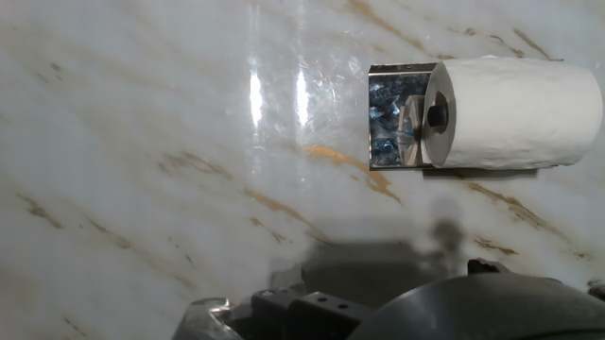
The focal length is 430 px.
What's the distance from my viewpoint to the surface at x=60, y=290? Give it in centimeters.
~42.8 centimeters.
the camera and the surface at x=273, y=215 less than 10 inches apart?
No.
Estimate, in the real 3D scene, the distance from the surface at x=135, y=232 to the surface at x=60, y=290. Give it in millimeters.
~95 millimeters.
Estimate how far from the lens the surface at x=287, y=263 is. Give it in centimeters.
~42.8 centimeters.
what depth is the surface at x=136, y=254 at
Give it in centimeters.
~42.8 centimeters.
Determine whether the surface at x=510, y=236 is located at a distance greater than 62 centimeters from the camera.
No.
